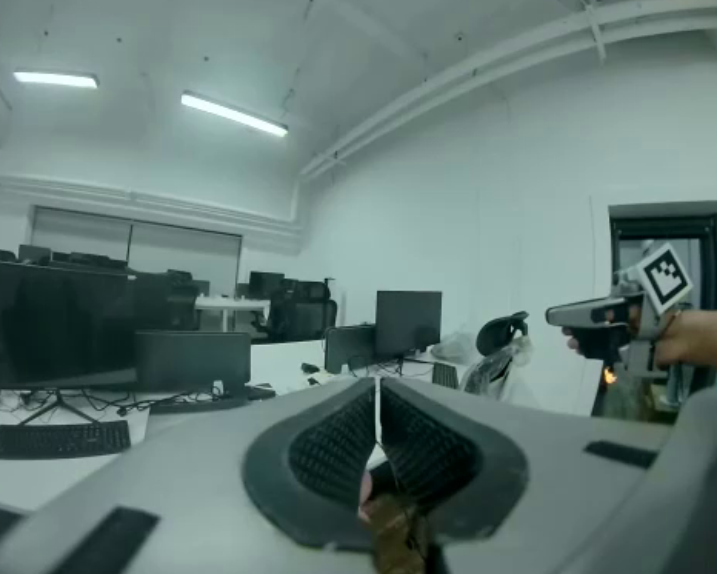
Question: How far off is pixel (488, 188) from pixel (331, 193), in m? Leave out the unit.
Answer: 2.54

Question: camera distance: pixel (317, 80) less than pixel (211, 234)?
Answer: Yes.

Question: Depth of pixel (271, 268) from the viewer, in m? Leave out the unit.
Answer: 4.14

Question: At what distance from the camera does pixel (331, 193) appear, in m? Leave out the unit.
Answer: 3.49

Question: How far from the camera would you say pixel (246, 379) is, in m? Leave out the unit.
Answer: 0.97

